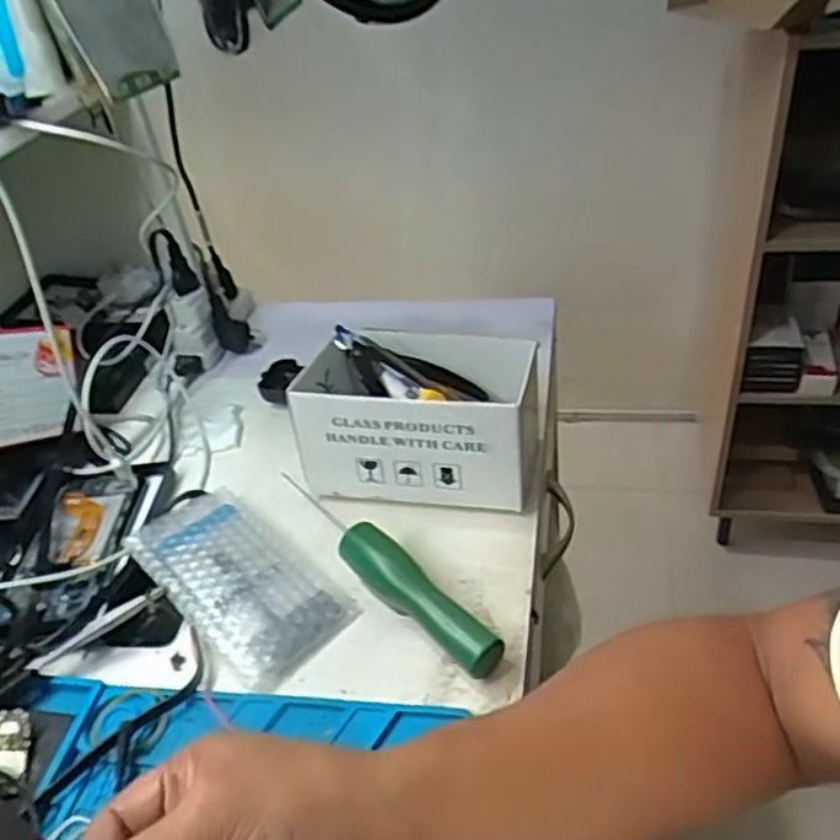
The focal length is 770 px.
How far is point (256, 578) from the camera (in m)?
0.548
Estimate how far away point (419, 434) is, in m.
0.562
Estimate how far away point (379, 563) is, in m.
0.517
